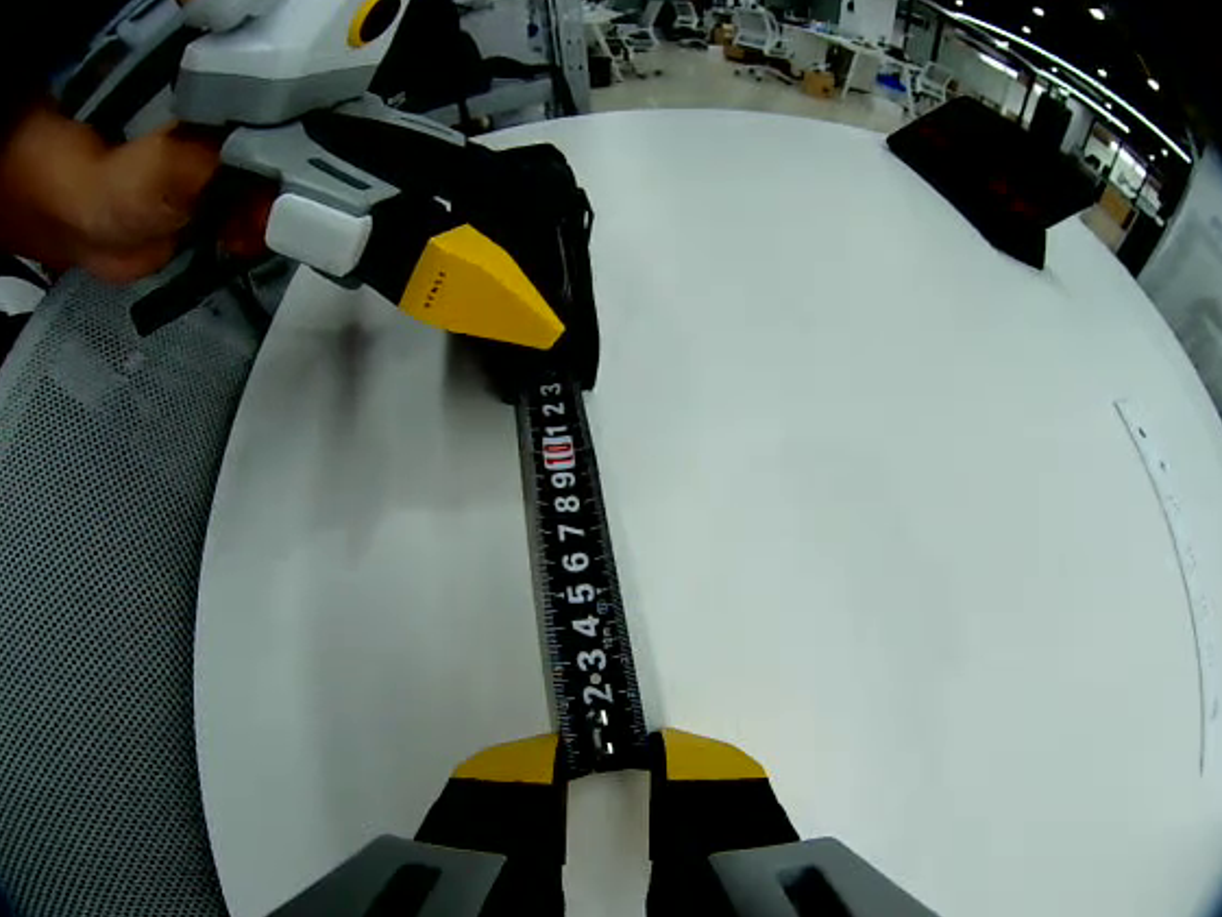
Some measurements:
1. Planning a pinch grasp on the tape measure near 602,732: how wide is it? Answer in mm. Answer in a sentence.
I'd put it at 23 mm.
